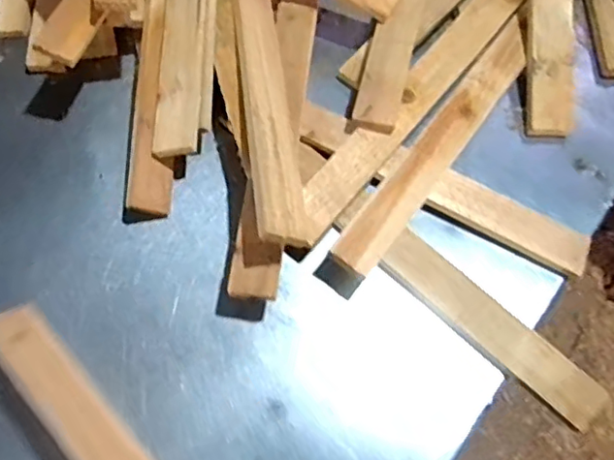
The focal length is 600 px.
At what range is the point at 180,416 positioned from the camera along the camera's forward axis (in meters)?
0.600

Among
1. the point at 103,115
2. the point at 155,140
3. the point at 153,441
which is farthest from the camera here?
the point at 103,115

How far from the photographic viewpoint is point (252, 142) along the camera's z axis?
2.060ft

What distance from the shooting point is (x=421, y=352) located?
0.651 metres

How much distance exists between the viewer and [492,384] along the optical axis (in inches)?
25.13

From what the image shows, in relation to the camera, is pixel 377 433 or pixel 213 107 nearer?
pixel 377 433

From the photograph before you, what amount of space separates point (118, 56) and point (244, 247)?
1.125 feet

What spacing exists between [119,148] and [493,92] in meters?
0.467

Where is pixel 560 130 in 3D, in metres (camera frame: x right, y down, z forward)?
(0.305, -0.125, 0.772)

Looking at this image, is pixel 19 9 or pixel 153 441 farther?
pixel 19 9

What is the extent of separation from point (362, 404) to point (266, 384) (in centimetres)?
9.8

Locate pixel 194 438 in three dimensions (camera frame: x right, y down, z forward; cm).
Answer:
(-11.3, 20.3, 59.5)

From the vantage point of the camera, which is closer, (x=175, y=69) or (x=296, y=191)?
(x=296, y=191)

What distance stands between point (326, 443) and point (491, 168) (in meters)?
0.368

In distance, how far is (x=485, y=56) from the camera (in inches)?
31.66

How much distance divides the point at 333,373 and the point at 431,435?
0.110 m

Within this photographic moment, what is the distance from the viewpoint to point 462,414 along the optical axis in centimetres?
62.9

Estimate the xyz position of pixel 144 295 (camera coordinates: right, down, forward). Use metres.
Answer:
(-0.180, 0.071, 0.645)

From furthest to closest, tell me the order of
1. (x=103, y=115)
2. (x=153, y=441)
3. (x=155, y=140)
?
(x=103, y=115)
(x=155, y=140)
(x=153, y=441)

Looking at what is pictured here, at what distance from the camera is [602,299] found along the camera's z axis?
1.539 meters

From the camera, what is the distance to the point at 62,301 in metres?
0.631

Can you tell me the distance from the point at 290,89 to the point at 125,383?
14.68 inches

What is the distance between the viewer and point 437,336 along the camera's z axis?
2.155 ft
